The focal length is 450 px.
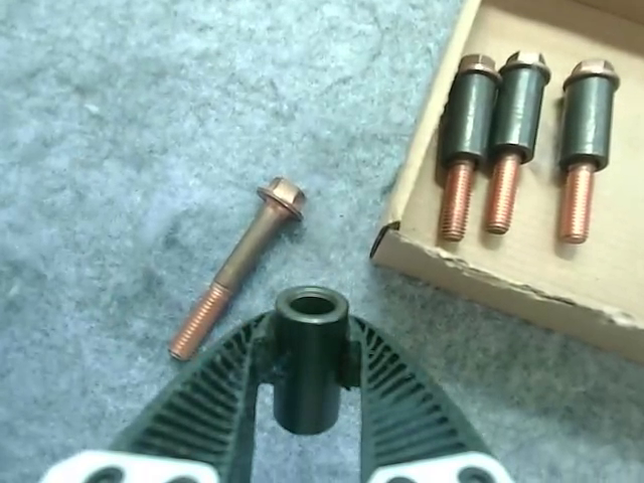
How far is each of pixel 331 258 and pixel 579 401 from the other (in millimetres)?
105

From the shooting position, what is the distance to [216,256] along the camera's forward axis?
6.83 inches

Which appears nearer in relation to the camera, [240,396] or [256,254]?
[240,396]

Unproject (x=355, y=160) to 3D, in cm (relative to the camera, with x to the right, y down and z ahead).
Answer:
(0.9, -3.3, 18.6)

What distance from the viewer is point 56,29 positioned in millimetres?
196

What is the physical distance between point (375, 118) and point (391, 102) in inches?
0.41

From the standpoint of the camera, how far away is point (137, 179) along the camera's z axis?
180mm

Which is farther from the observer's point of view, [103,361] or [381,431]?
[103,361]

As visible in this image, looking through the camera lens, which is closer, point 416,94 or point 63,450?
point 63,450

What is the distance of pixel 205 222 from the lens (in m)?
0.177

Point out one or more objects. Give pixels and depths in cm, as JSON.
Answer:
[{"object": "black sleeve", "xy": [308, 363], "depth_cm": 11.4}, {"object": "loose copper bolt", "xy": [237, 266], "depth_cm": 16.6}]

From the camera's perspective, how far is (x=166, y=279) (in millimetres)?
170

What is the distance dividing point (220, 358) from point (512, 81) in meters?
0.151

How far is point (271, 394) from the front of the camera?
16.3 cm

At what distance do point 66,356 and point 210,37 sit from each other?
14.1cm

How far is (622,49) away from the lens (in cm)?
20.4

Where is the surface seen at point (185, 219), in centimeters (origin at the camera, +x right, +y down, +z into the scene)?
(-5.8, -0.9, 17.6)

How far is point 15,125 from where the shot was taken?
184 mm
